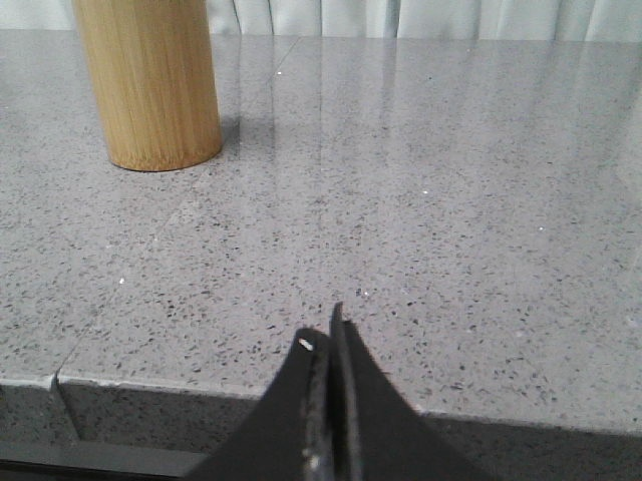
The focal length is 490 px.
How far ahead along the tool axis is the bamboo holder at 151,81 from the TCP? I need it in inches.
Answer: 8.6 inches.
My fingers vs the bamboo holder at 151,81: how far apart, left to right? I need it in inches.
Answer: Left 4.2 inches.
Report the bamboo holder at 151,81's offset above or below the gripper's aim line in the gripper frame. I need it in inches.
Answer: Up 1.9 inches.
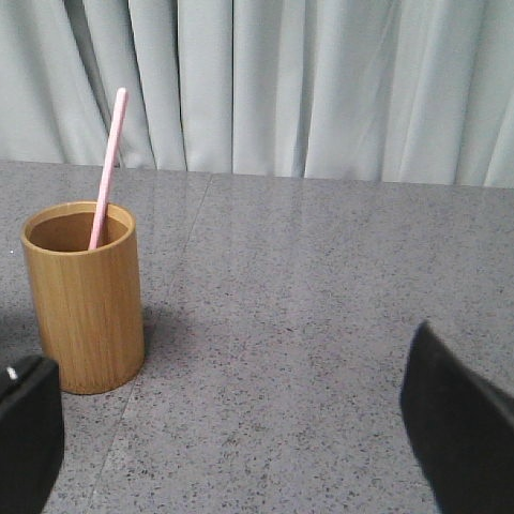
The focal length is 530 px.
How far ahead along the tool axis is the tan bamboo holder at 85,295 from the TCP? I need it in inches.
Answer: 9.2 inches.
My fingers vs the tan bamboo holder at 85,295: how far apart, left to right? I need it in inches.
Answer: Left 3.8 inches.
